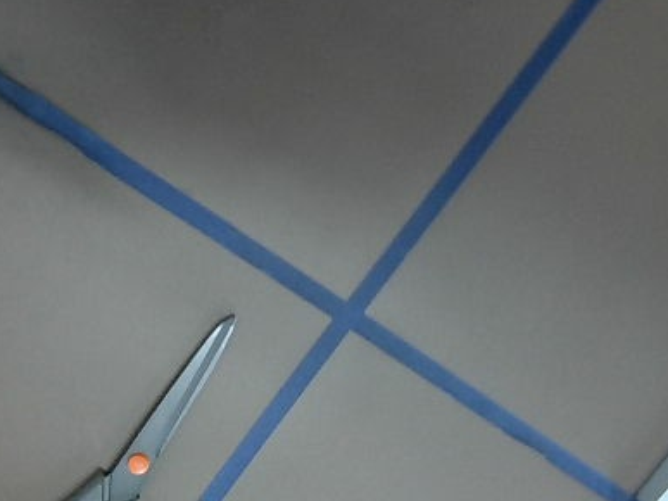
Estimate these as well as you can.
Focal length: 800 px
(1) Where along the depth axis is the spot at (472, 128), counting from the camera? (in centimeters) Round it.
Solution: 36 cm
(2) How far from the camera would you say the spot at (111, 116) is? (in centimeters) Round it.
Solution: 32 cm
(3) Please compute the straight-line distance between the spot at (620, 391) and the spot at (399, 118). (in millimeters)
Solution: 180 mm
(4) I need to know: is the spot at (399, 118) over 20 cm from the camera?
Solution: Yes
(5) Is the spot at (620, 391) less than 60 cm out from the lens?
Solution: Yes
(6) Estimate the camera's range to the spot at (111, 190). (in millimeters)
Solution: 330 mm
